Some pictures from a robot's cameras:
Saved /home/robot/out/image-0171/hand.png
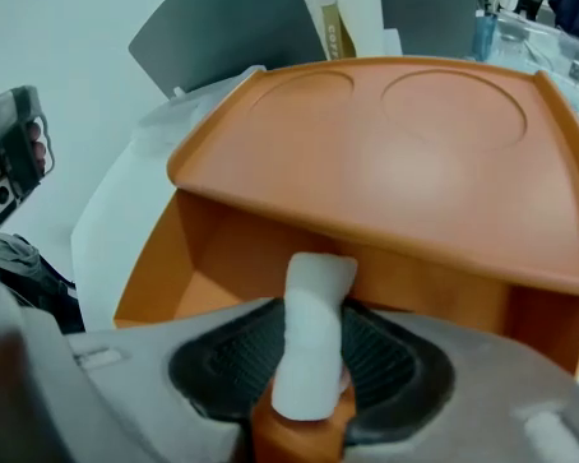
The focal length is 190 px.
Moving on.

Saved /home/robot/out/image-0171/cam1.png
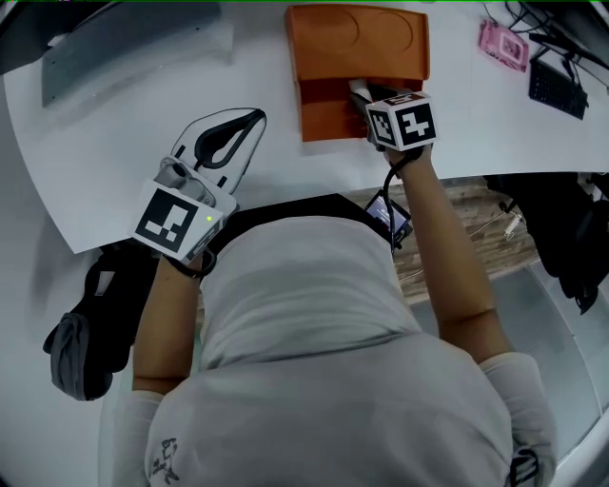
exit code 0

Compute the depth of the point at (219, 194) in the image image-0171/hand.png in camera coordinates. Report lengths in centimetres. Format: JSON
{"value_cm": 10.3}
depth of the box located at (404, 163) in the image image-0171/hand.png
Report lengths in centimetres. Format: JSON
{"value_cm": 7.2}
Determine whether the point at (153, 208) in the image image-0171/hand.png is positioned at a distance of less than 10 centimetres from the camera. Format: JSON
{"value": false}
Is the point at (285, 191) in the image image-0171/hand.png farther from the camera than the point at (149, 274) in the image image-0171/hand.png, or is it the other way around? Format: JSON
{"value": "point at (149, 274) in the image image-0171/hand.png"}
